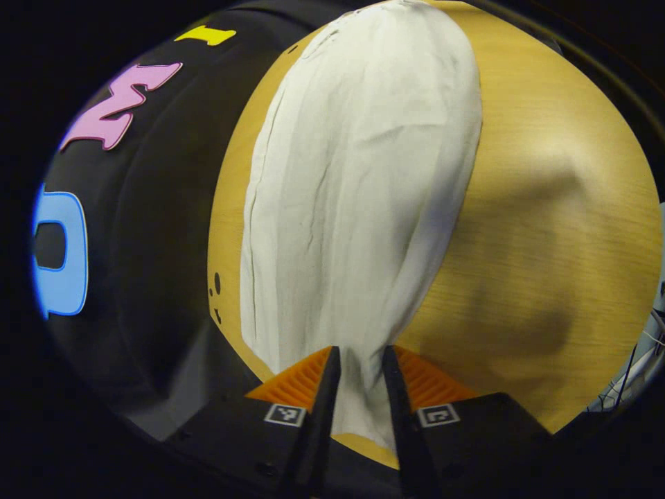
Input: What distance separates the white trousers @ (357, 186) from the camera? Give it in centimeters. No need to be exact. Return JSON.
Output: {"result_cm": 14}
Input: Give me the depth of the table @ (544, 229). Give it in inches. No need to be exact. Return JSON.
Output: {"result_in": 3}
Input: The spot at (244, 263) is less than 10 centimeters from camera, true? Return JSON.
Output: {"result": false}
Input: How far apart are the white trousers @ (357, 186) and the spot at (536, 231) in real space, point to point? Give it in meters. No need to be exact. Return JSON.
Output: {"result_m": 0.11}
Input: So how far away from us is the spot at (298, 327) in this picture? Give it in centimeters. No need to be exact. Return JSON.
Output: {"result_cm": 21}
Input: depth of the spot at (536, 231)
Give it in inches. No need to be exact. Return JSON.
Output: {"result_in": 3}
